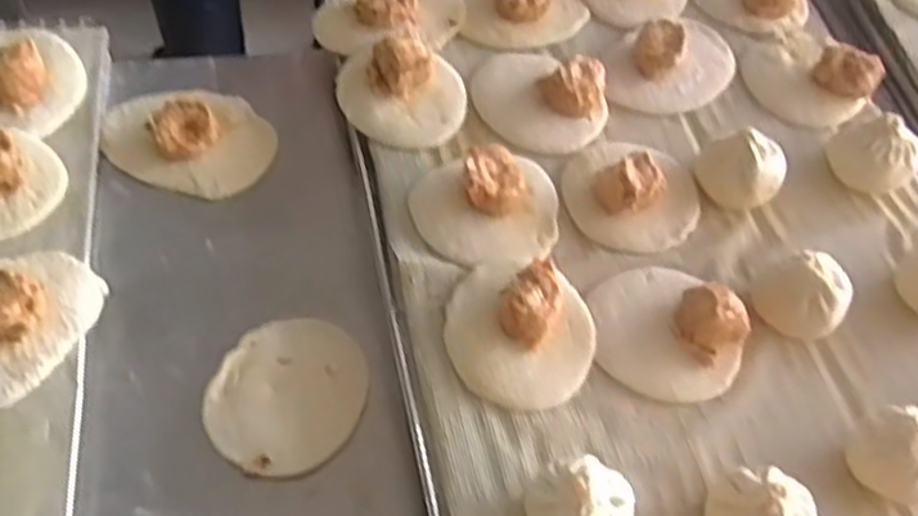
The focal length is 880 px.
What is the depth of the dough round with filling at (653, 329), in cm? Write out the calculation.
Endpoints: (596, 333), (749, 333)
Real span ≈ 9.0 cm
Apparent span = 749 - 596 = 153 px
Distance from the camera = focal length · real span / apparent span = 880 · 9.0 / 153 = 51.8 cm
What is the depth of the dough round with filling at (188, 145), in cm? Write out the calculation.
Endpoints: (104, 117), (272, 163)
Real span ≈ 12.0 cm
Apparent span = √((272 - 104)² + (163 - 117)²) = 174 px
Distance from the camera = focal length · real span / apparent span = 880 · 12.0 / 174 = 60.7 cm
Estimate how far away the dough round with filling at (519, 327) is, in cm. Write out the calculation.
Endpoints: (443, 336), (596, 336)
Real span ≈ 8.9 cm
Apparent span = 596 - 443 = 153 px
Distance from the camera = focal length · real span / apparent span = 880 · 8.9 / 153 = 51.2 cm
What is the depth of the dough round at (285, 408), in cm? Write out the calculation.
Endpoints: (203, 397), (368, 397)
Real span ≈ 9.9 cm
Apparent span = 368 - 203 = 165 px
Distance from the camera = focal length · real span / apparent span = 880 · 9.9 / 165 = 52.8 cm
